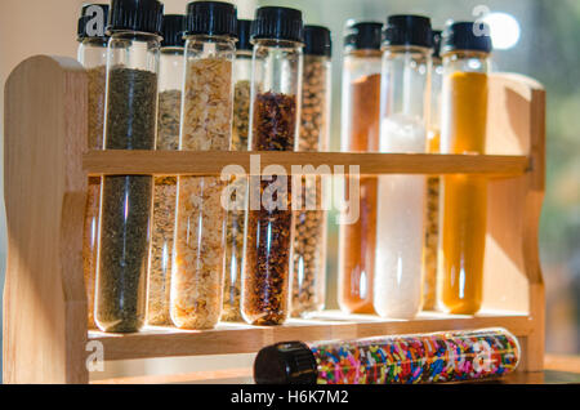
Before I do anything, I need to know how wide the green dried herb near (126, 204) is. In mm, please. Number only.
20
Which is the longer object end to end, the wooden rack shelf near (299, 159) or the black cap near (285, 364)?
wooden rack shelf
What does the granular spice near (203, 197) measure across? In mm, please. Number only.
19
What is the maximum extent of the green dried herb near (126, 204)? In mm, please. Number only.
115
